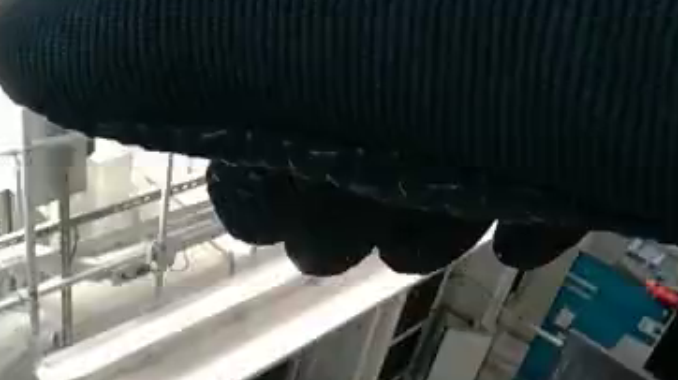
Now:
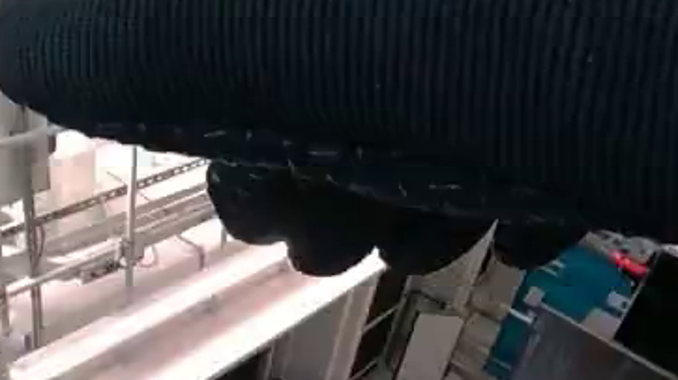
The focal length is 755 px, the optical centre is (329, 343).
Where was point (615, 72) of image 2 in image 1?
on the gripper
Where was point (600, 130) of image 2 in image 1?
on the gripper
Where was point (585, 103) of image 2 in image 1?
on the gripper
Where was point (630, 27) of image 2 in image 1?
on the gripper
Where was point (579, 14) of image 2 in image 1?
on the gripper
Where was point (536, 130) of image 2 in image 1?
on the gripper
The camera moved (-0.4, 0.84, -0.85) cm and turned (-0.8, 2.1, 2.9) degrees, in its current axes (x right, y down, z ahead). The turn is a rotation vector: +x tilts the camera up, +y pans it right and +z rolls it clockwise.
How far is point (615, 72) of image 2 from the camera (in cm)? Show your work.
In image 1: it moves with the camera, so can't triangulate
Depth ≈ 5.8 cm
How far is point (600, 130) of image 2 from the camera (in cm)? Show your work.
In image 1: it moves with the camera, so can't triangulate
Depth ≈ 6.0 cm
